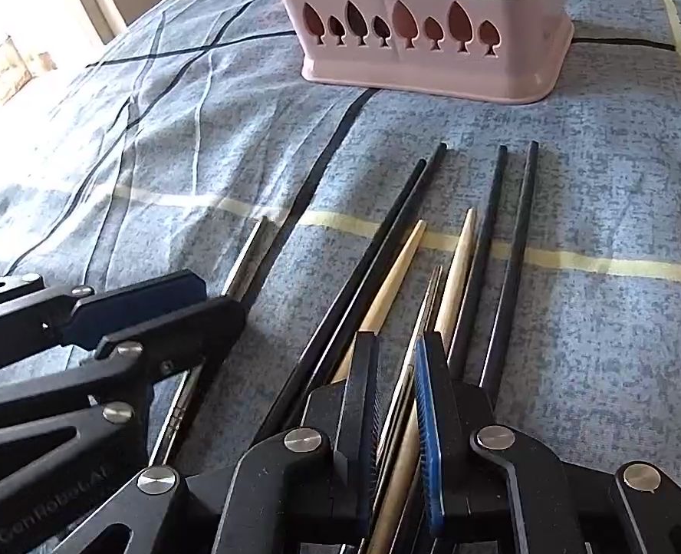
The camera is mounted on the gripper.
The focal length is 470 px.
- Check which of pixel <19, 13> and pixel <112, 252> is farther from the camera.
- Pixel <19, 13>.
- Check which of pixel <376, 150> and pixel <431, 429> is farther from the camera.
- Pixel <376, 150>.
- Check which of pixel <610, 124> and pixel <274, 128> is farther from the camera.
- Pixel <274, 128>.
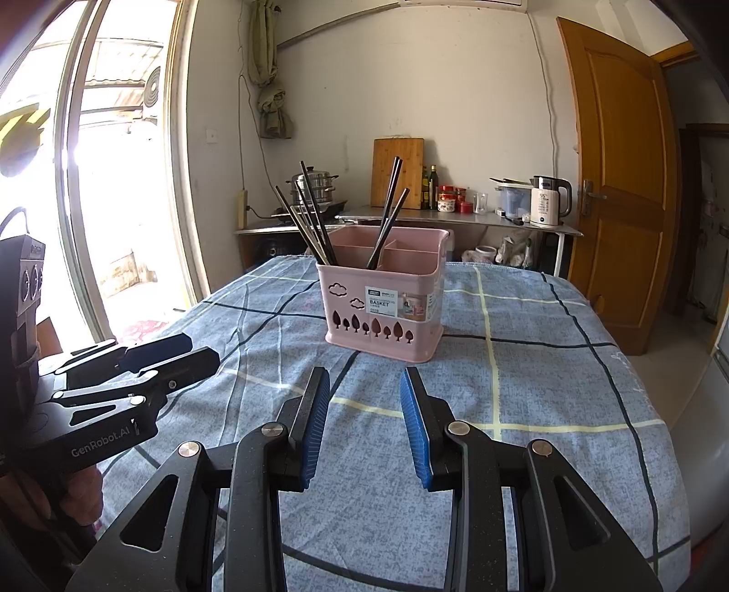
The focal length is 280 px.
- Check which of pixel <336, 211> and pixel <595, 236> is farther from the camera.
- Pixel <336, 211>.
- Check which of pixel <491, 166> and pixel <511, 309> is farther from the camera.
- Pixel <491, 166>.
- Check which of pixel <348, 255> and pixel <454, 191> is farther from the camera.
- Pixel <454, 191>.
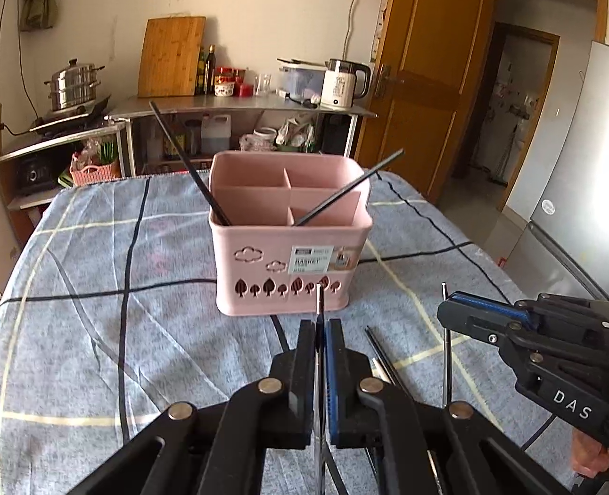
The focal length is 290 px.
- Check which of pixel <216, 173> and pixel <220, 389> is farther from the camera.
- Pixel <216, 173>.
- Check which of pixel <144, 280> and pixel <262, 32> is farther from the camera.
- Pixel <262, 32>.
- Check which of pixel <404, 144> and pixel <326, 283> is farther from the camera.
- Pixel <404, 144>.
